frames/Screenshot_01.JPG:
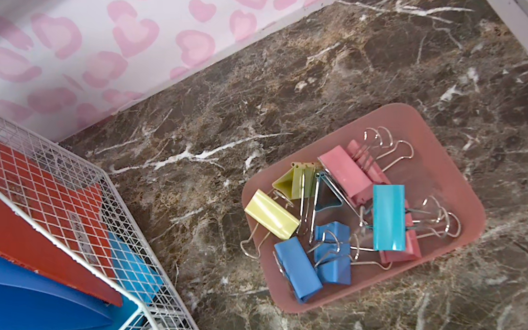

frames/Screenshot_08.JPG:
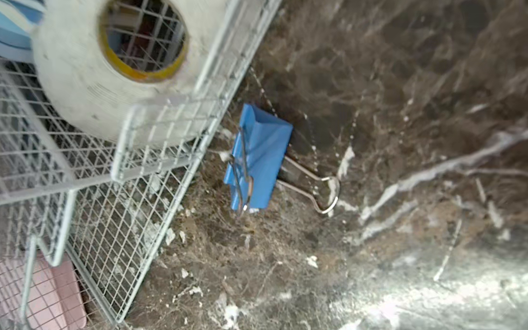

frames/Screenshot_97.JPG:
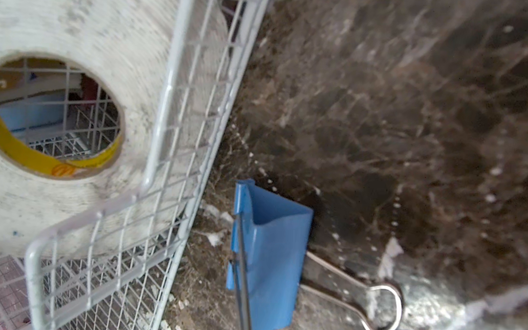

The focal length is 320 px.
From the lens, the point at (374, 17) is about 9.5 cm away.
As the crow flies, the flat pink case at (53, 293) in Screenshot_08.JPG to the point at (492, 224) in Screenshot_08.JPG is 39.8 cm.
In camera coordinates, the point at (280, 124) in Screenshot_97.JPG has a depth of 12.0 cm.
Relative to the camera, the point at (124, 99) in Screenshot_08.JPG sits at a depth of 16.8 cm.
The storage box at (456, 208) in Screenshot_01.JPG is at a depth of 28.2 cm.
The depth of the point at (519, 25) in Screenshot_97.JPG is 7.8 cm.
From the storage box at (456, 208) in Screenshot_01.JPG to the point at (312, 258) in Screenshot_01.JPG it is 13.1 cm.
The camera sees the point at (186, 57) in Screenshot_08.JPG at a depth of 16.4 cm.
